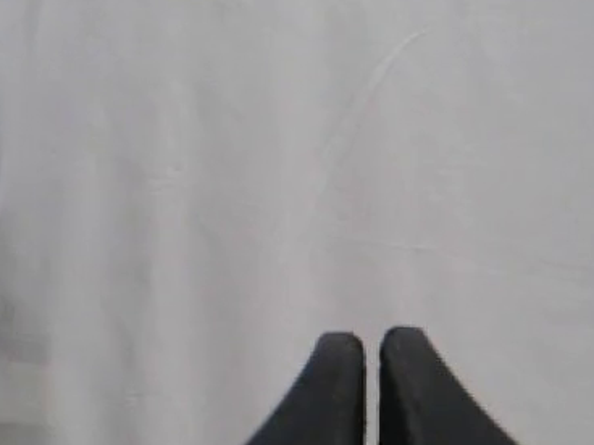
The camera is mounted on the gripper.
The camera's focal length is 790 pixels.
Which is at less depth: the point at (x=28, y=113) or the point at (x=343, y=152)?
the point at (x=343, y=152)
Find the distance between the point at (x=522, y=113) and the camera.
77.1 centimeters
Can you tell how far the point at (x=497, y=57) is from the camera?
77.8 centimeters
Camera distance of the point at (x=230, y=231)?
89.0 centimeters
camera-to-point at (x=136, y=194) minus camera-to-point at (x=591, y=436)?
16.2 centimeters
